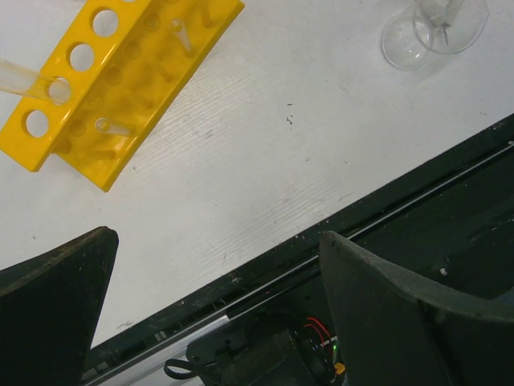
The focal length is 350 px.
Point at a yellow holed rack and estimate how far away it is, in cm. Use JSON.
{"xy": [148, 59], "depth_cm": 33.7}
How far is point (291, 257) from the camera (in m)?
0.382
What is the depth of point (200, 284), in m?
0.383
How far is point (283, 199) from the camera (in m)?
0.368
